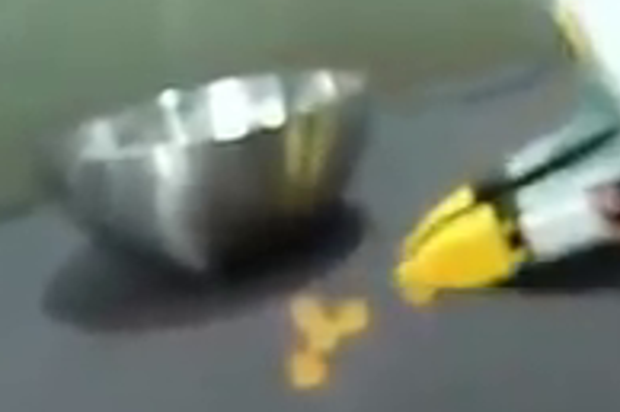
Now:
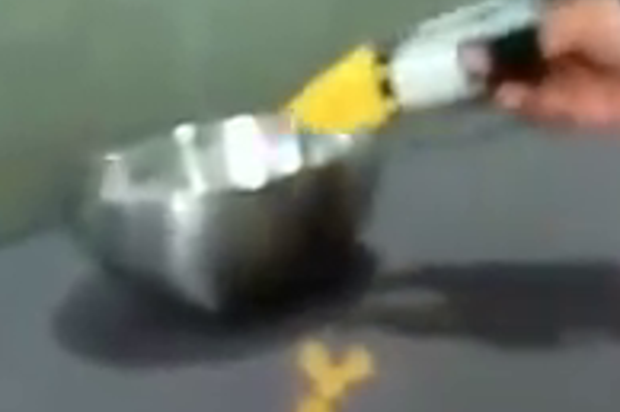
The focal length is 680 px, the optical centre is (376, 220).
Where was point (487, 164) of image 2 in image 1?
[478, 126]
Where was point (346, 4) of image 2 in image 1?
out of view
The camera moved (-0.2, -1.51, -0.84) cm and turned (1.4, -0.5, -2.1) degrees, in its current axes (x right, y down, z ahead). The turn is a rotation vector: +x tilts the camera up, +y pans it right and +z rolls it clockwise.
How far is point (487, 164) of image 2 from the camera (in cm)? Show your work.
In image 1: (478, 126)
Lens distortion: small
With the camera's turn undone = (478, 126) rotated by (-1.4, 0.5, 2.1) degrees = (487, 147)
Disparity in y = 147 - 164 = -17 px
Pixels from centre = 147 - 220 = -73 px
Depth = (focal length * move down - pixels from centre * move ahead) / disparity = (680 * (-1.51) - (-73) * (-0.84)) / (-17) = (-1026.8 - 61.32) / (-17) = -1088.12 / (-17) = 64.0 cm
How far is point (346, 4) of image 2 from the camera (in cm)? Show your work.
In image 1: out of view, so can't triangulate
Depth ~ 77.8 cm
